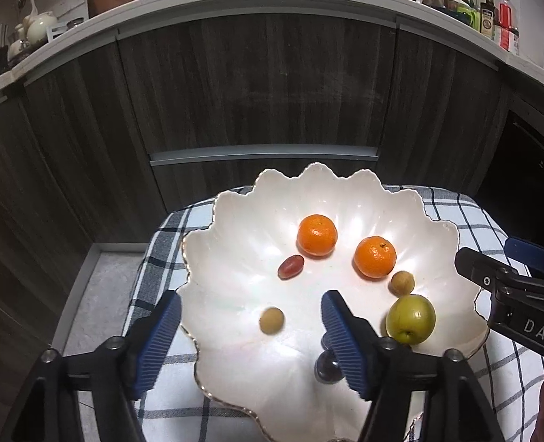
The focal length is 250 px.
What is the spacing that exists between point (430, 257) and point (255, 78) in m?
0.451

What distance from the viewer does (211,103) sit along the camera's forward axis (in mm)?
489

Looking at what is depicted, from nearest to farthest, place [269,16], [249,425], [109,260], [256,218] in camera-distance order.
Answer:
1. [249,425]
2. [256,218]
3. [269,16]
4. [109,260]

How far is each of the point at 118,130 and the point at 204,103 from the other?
233mm

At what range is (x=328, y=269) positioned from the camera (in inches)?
10.22

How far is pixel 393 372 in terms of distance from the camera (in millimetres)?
59

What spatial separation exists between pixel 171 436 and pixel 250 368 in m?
0.096

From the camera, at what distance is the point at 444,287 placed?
0.211m

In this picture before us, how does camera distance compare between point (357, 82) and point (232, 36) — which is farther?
point (357, 82)

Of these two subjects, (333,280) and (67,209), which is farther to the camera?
(67,209)

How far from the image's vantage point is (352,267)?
261 millimetres

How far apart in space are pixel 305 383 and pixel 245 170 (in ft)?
1.691

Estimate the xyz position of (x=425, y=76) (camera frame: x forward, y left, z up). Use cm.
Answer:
(42.6, -36.6, 33.7)

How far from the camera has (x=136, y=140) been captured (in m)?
0.531

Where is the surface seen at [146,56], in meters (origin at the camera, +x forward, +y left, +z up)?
(0.391, 0.255, 0.353)

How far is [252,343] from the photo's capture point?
197 mm

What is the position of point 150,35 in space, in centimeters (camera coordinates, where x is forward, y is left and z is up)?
(35.9, 23.8, 38.6)

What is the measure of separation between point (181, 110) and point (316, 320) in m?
0.503

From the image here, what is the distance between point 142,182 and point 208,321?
22.56 inches

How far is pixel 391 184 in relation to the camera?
652 millimetres

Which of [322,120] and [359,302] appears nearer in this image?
[359,302]

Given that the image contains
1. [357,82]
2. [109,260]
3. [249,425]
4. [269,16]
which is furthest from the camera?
[109,260]

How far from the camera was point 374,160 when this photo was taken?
0.594m
